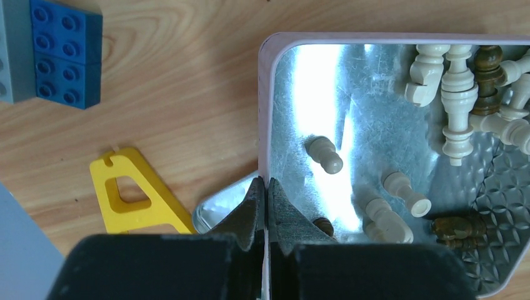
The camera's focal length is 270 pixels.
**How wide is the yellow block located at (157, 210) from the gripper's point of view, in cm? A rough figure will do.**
~6 centimetres

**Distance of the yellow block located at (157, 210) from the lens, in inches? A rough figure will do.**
~9 inches

